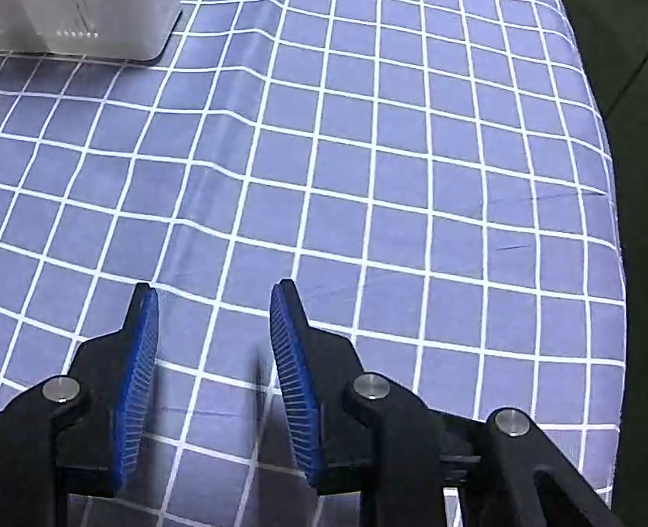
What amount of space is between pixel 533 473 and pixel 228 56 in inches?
8.73

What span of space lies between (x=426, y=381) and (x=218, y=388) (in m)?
0.078

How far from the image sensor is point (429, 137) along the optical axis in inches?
8.51

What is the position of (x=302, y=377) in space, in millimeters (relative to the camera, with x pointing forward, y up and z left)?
(91, -22, 3)

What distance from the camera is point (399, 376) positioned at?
0.177 meters

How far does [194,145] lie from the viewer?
0.200 m

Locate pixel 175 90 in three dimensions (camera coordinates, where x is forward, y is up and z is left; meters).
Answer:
(0.210, 0.083, 0.070)

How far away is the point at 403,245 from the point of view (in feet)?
0.640

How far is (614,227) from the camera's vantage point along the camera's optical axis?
0.689 feet

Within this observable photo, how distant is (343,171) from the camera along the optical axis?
20.5 cm

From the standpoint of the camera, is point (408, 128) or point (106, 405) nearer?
point (106, 405)

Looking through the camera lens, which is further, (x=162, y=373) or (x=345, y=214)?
(x=345, y=214)

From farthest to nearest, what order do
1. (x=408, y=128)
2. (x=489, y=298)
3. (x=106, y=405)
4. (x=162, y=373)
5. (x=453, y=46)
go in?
(x=453, y=46)
(x=408, y=128)
(x=489, y=298)
(x=162, y=373)
(x=106, y=405)

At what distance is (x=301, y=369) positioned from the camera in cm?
9.3

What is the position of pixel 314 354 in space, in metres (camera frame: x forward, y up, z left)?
(0.098, -0.019, 0.002)

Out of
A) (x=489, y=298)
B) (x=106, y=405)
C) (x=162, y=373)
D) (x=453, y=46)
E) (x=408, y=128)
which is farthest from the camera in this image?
(x=453, y=46)

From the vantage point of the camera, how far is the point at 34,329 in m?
0.164

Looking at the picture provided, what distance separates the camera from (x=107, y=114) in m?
0.202

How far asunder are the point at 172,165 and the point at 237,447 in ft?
0.396

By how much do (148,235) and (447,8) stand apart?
0.216 metres

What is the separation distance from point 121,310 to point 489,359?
0.146 meters

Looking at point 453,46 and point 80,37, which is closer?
point 80,37

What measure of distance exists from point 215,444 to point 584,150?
0.223 metres
